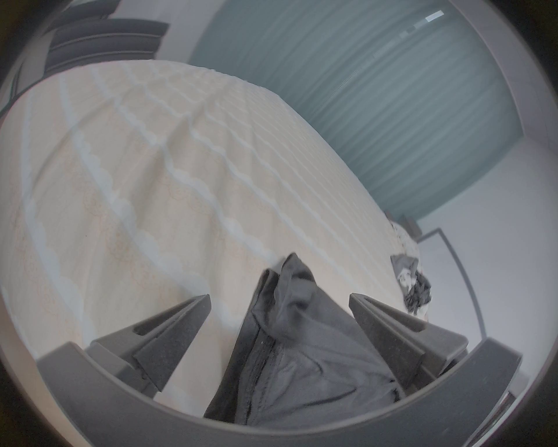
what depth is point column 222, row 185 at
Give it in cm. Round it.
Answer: 18cm
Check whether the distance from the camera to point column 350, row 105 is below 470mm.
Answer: No
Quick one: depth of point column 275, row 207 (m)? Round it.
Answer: 0.22m
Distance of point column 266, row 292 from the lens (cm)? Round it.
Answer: 14cm
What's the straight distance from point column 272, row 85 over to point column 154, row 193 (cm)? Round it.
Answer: 165cm
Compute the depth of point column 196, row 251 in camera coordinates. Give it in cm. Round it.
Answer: 12cm
